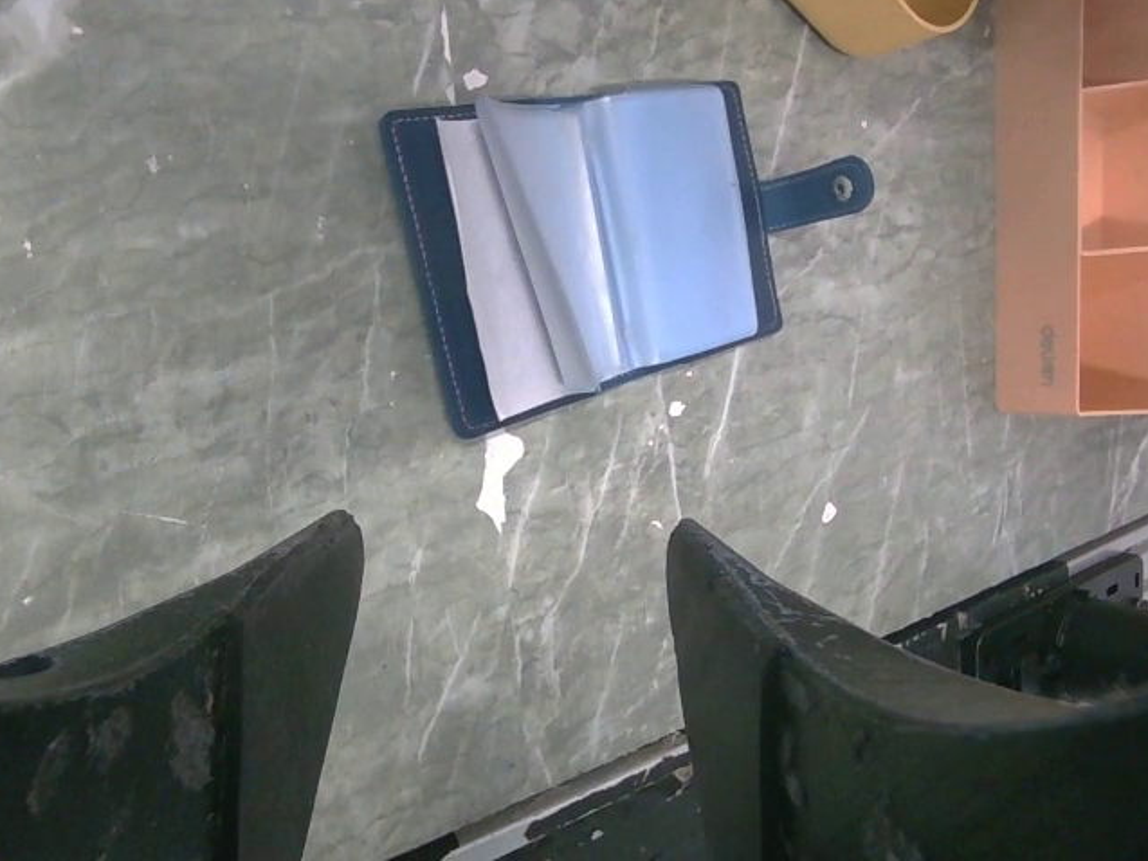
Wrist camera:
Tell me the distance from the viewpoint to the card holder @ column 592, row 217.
Roughly 10.7 inches.

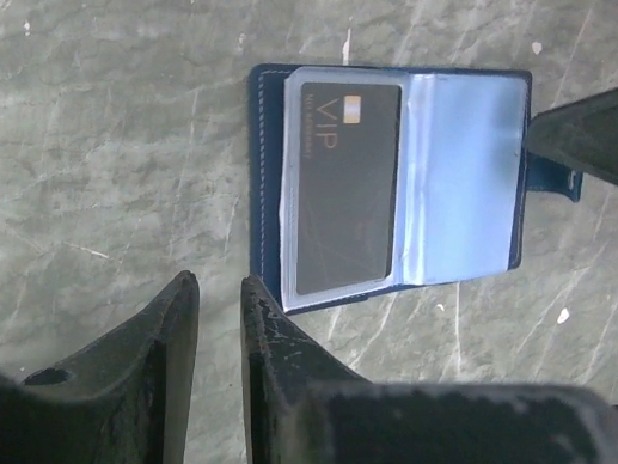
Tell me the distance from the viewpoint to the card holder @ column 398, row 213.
Roughly 9.1 inches.

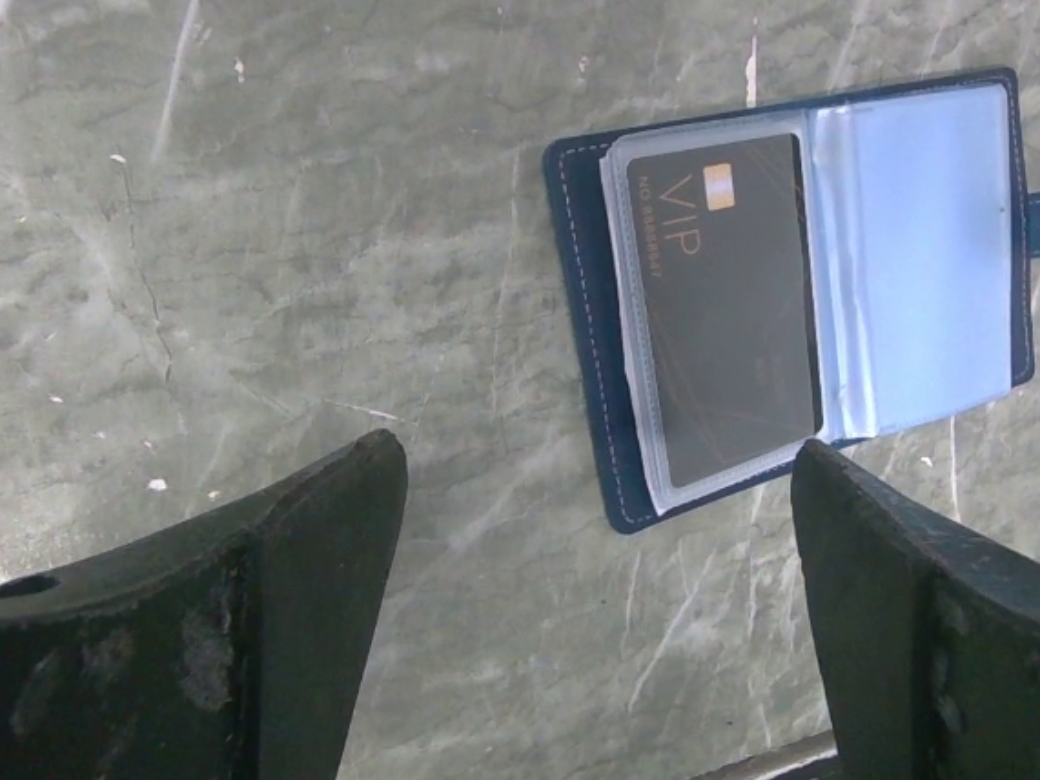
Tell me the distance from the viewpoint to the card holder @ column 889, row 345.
Roughly 9.1 inches.

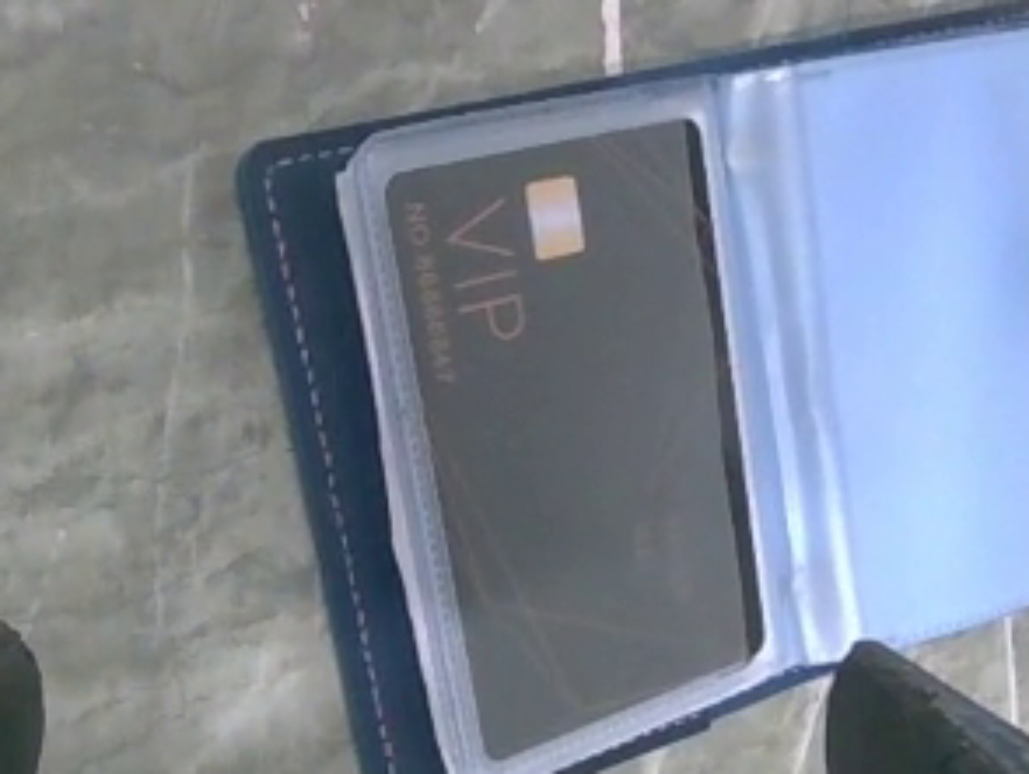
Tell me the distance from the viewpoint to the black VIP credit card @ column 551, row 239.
Roughly 8.5 inches.

